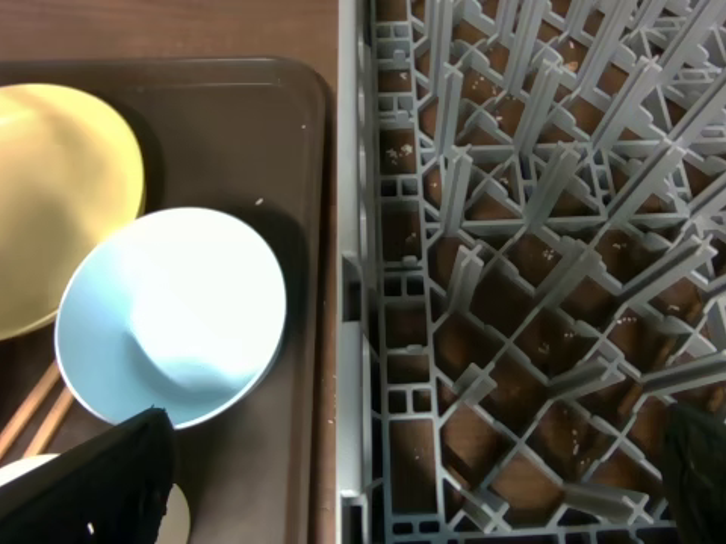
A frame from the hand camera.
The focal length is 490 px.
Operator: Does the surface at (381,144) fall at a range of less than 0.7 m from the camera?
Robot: Yep.
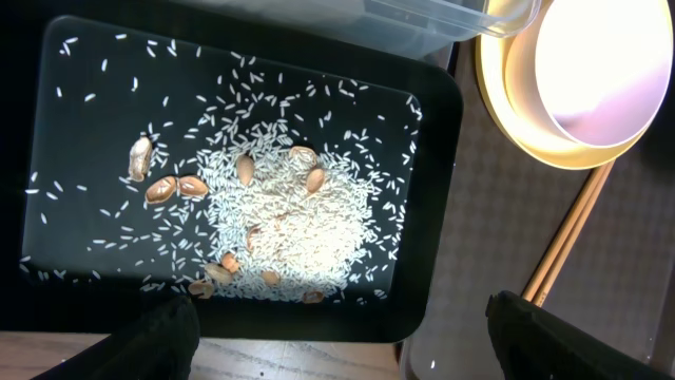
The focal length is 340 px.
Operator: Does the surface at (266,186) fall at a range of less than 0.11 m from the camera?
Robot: Nope.
